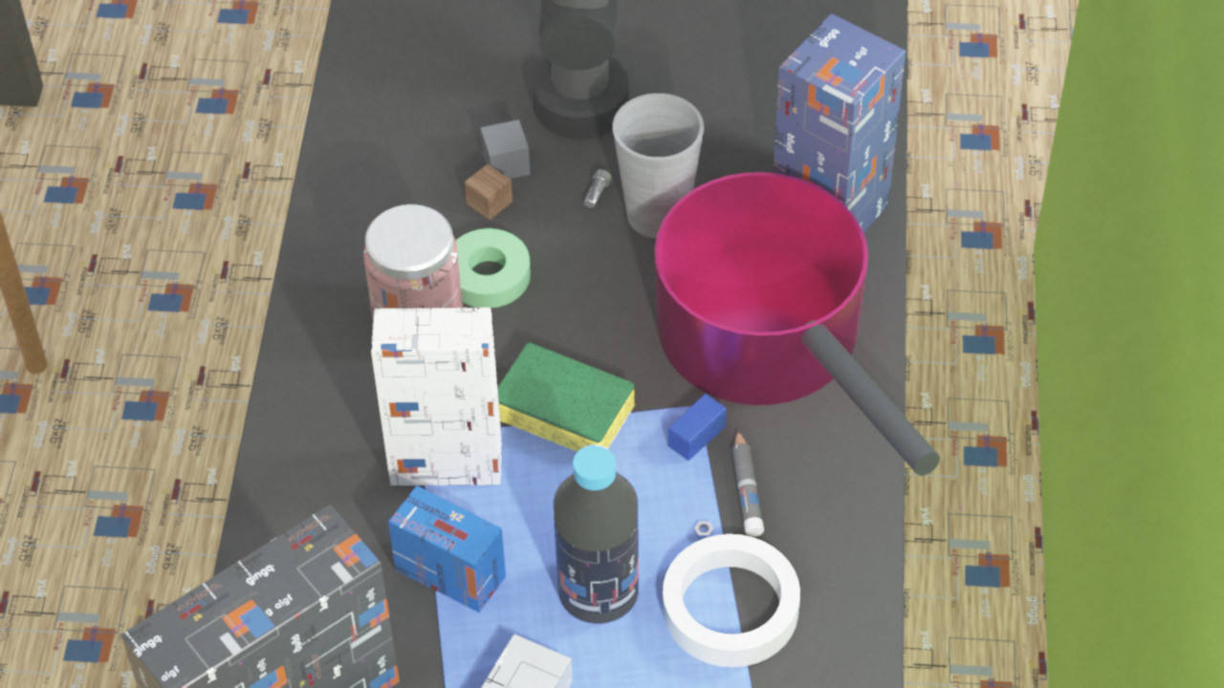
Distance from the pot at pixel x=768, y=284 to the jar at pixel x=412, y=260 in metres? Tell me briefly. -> Estimated: 0.31 m.
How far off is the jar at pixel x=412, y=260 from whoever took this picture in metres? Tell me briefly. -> About 2.00 m.
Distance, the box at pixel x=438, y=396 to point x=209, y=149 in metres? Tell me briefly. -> approx 1.67 m
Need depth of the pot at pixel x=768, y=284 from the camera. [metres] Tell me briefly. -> The depth is 2.12 m.
